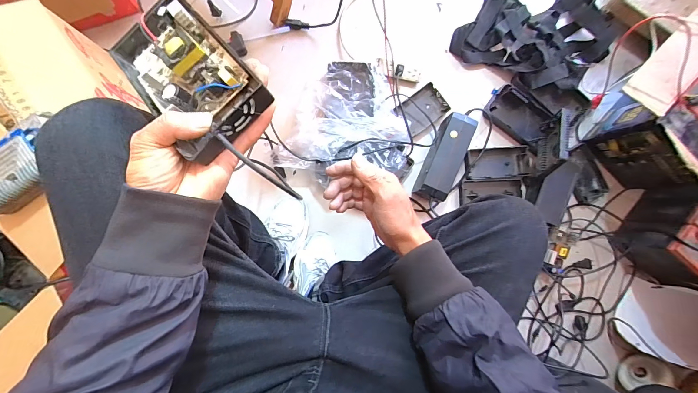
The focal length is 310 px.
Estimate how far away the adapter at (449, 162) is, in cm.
77.1
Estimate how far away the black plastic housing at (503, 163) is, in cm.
82.0
